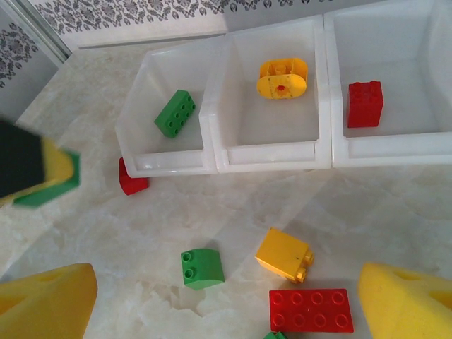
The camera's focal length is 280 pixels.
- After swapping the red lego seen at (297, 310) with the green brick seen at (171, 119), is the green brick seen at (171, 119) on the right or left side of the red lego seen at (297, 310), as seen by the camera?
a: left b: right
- b
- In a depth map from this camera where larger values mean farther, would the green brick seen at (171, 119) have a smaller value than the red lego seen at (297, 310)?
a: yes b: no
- b
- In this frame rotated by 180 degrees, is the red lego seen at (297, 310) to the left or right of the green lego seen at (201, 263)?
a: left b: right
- a
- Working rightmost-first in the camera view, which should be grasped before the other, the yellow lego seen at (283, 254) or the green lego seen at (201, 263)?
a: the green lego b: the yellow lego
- b
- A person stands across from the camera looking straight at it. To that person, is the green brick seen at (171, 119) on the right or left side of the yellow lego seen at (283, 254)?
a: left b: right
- b
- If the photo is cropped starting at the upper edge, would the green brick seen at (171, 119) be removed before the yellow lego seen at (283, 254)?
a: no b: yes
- b
